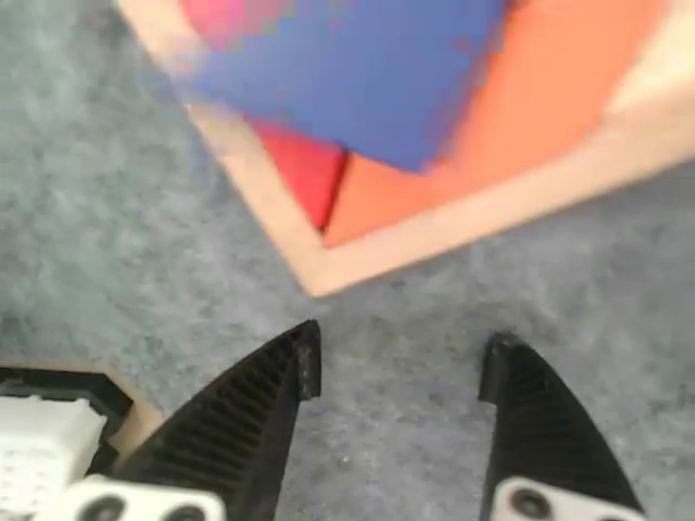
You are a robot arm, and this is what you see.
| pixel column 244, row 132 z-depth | 8.3 centimeters |
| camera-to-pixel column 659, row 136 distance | 7.5 centimeters |
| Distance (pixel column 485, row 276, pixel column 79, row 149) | 8.7 centimeters |
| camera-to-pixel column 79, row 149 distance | 10.0 centimeters |
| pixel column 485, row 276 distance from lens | 10.3 centimeters |
